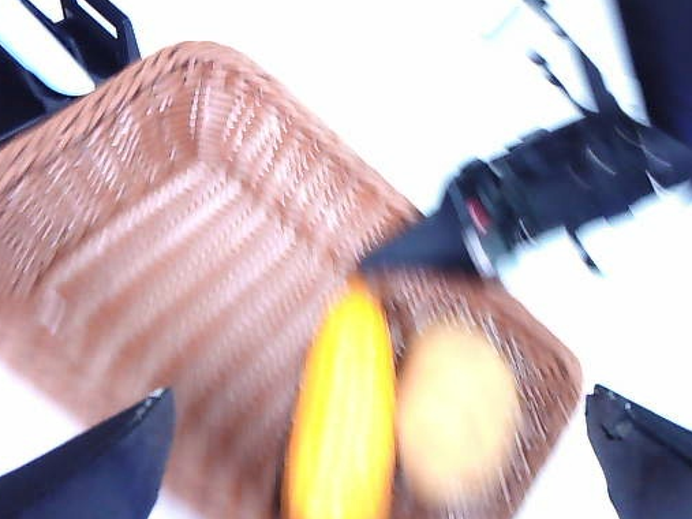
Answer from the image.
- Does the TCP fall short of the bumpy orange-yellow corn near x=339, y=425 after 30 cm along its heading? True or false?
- False
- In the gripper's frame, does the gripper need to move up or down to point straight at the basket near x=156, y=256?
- Down
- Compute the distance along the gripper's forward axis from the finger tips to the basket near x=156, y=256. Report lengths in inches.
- About 9.6 in
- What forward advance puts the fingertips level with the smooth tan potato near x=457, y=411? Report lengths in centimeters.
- About 15.6 cm
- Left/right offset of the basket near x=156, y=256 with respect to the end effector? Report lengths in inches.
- Left 5.4 in
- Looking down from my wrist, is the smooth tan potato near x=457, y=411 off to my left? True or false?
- False
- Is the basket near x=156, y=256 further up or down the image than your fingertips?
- Up
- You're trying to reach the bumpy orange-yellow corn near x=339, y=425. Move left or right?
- Left
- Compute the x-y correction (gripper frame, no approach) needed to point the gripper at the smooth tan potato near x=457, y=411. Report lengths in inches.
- Right 1.5 in, then down 3.9 in
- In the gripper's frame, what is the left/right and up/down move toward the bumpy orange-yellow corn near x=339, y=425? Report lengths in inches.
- Left 0.8 in, then down 3.7 in
